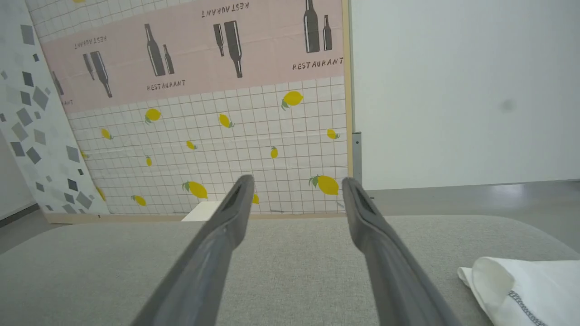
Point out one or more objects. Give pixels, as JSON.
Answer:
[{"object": "cloth", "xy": [534, 285]}]

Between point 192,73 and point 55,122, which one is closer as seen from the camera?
point 192,73

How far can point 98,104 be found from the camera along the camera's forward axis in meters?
0.964

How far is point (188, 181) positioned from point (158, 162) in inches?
6.35

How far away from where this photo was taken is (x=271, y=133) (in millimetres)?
882

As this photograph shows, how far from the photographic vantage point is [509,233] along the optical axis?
0.321 meters

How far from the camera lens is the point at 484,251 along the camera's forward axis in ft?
0.972

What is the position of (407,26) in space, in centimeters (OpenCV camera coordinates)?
(45.3, -52.5, 84.0)

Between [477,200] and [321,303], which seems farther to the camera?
[477,200]

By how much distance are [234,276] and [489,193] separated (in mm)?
1229

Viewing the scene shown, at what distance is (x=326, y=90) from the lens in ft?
2.596

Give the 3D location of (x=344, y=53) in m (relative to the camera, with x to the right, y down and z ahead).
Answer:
(0.183, -0.368, 0.745)

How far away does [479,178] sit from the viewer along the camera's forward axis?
3.256 ft

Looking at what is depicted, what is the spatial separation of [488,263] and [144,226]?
0.575 meters

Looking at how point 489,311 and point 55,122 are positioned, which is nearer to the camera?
point 489,311

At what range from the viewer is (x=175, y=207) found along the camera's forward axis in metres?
1.100

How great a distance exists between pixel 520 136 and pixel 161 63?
1.499m

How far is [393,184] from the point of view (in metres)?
1.069
